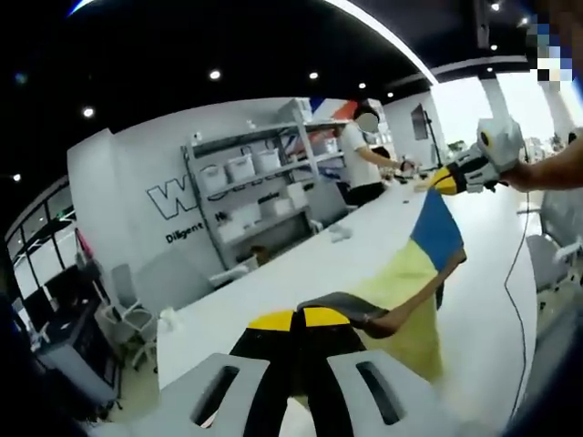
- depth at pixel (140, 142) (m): 1.8
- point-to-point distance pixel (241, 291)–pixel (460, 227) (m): 1.1
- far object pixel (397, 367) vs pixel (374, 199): pixel (374, 199)
